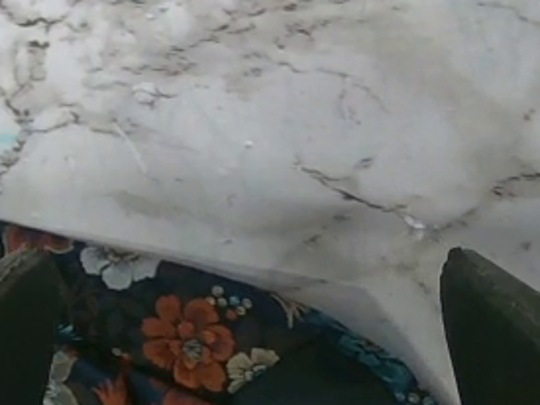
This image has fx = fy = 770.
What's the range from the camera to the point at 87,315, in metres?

about 0.23 m

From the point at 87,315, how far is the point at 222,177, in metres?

about 0.06 m

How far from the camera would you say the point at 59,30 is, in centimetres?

about 22 cm

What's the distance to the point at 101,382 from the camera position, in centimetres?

about 23 cm

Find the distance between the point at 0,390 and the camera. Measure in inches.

about 5 in

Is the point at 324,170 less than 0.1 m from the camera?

nope

